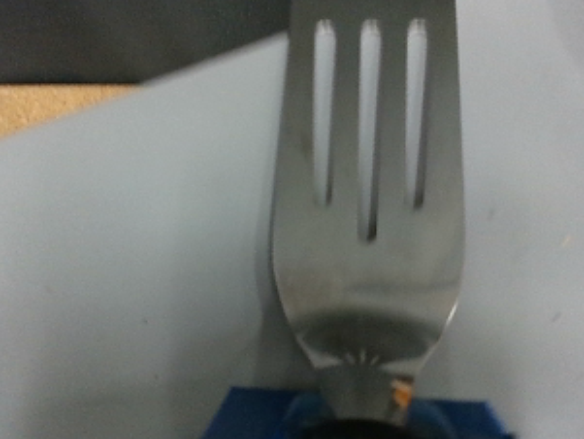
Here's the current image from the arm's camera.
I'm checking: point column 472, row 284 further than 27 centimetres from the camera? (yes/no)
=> no
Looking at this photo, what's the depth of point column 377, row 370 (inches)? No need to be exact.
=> 5
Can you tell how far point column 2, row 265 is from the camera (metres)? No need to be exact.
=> 0.14
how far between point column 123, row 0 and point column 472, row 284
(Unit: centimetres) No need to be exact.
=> 31
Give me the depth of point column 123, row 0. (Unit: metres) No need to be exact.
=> 0.37
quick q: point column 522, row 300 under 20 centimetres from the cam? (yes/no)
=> yes
